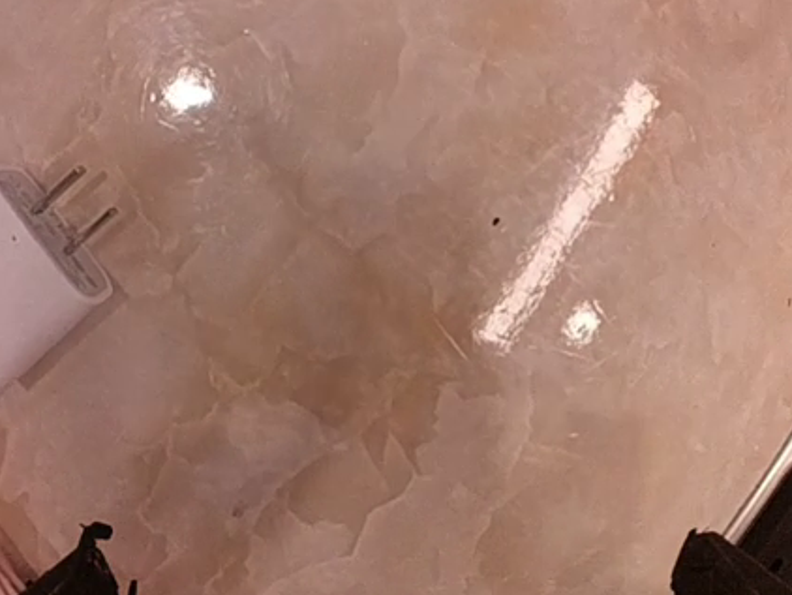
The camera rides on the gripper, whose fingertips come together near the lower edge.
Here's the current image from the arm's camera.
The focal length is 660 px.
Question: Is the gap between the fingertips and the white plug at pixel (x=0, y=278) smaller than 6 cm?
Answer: no

